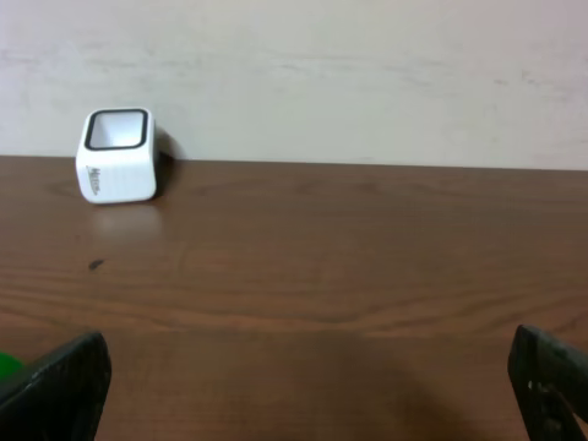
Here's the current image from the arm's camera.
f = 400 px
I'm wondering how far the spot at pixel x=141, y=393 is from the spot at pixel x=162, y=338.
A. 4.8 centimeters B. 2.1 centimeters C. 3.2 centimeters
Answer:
A
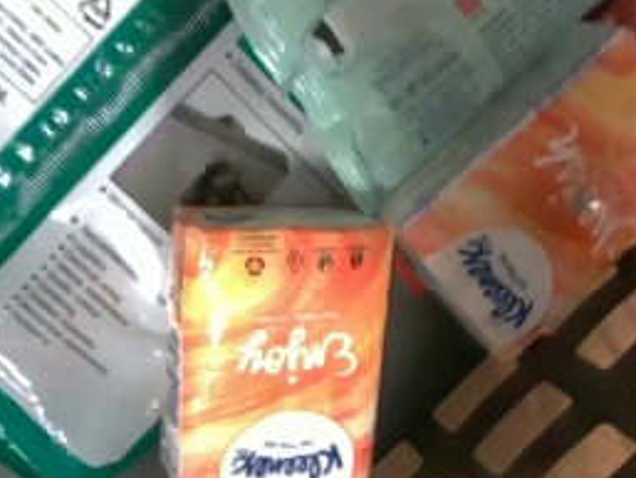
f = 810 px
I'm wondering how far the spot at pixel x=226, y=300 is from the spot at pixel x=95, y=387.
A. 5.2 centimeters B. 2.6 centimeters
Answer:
A
